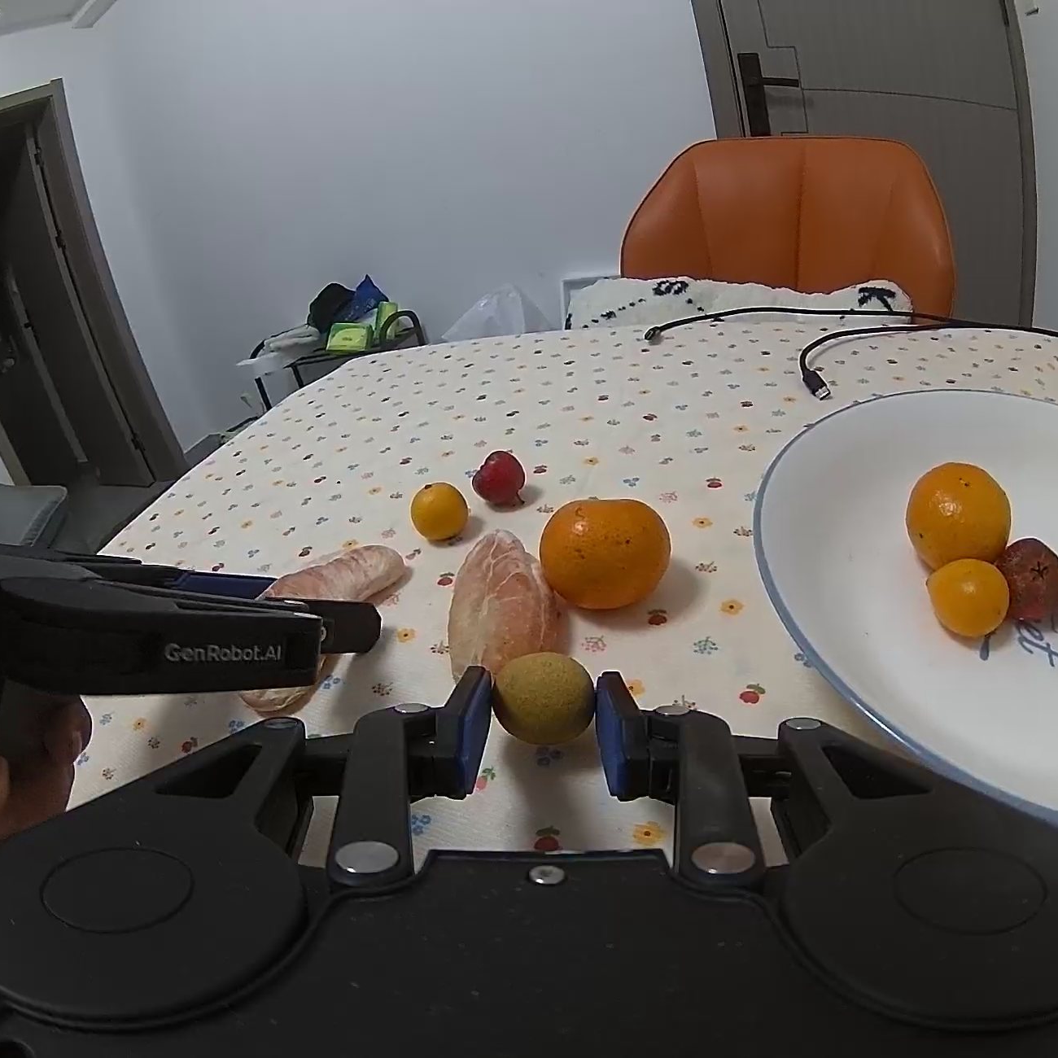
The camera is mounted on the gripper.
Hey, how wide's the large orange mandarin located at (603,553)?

roughly 4.3 centimeters

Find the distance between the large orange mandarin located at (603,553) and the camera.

roughly 19.1 centimeters

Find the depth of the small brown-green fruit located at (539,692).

roughly 13.5 centimeters

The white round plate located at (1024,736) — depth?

roughly 12.4 centimeters

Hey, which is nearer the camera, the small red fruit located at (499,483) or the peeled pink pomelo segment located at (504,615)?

the peeled pink pomelo segment

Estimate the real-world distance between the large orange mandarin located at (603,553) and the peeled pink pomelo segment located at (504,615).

roughly 3.7 centimeters

